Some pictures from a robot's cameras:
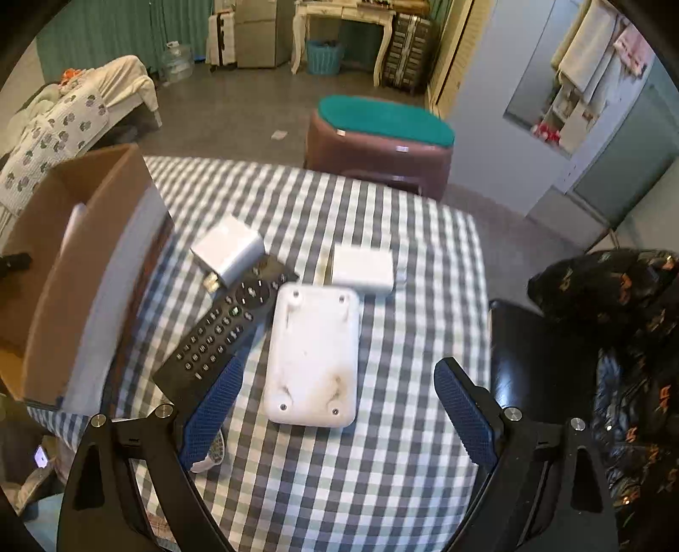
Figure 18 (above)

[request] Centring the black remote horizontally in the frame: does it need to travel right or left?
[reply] Right
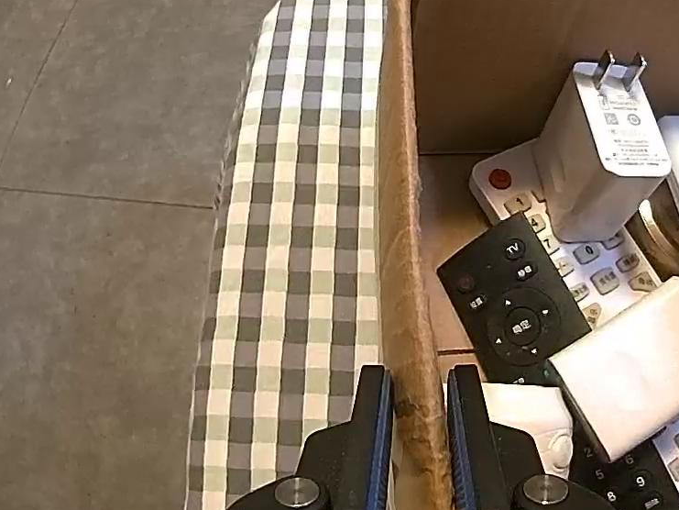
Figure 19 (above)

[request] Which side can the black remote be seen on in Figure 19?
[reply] Right
